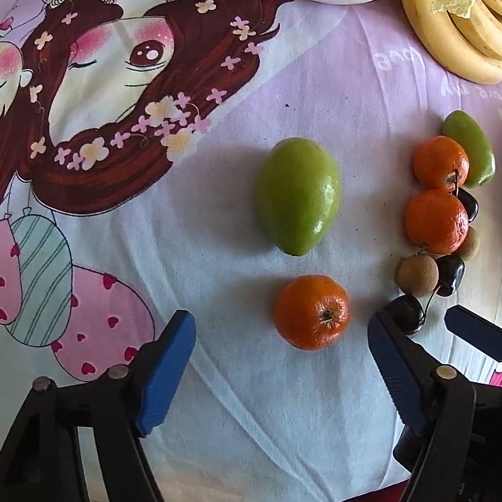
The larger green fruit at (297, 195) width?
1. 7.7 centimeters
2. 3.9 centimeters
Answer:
2.
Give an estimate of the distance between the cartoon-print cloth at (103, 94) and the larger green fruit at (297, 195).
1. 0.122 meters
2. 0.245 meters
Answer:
1.
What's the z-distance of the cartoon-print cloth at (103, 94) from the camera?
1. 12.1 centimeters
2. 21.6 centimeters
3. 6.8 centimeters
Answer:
1.
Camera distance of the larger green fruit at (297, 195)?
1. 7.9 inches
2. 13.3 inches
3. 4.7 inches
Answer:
3.
